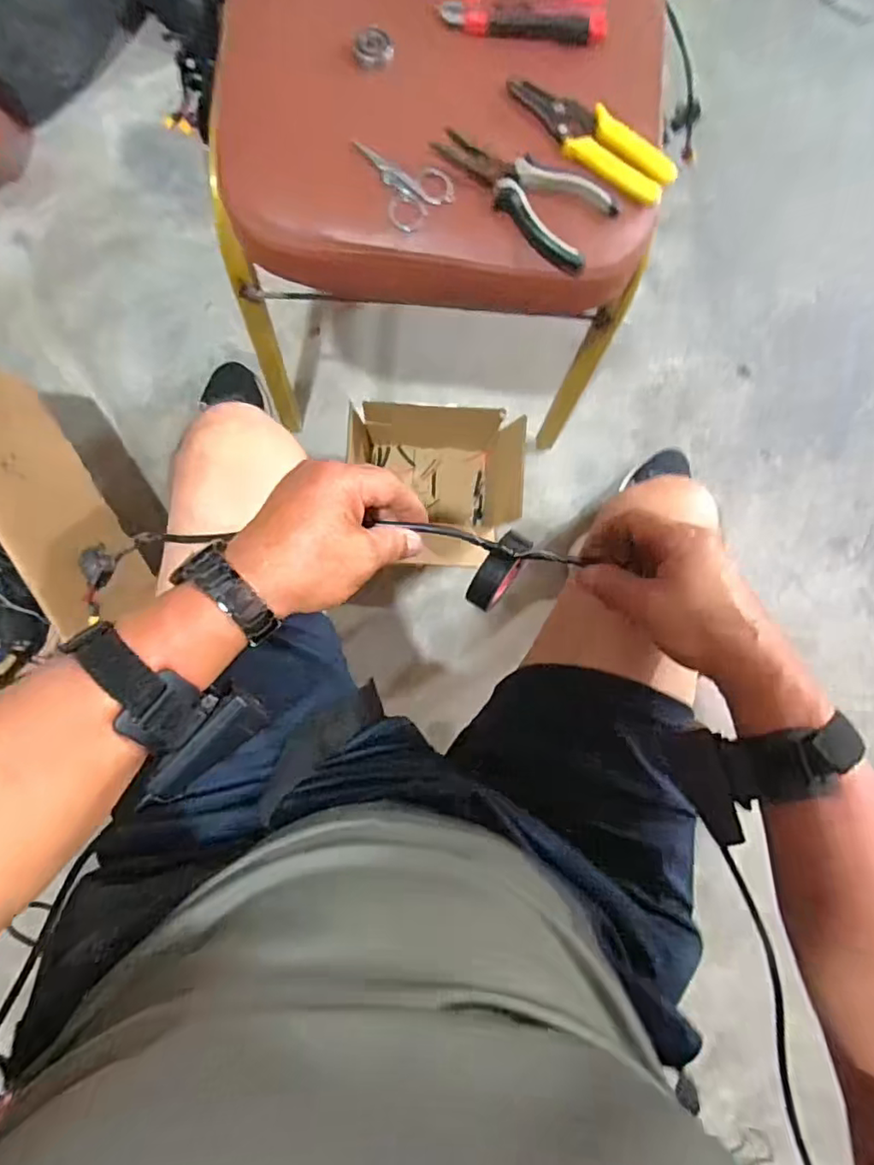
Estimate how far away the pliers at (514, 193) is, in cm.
47.0
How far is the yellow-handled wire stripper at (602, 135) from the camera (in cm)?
48.4
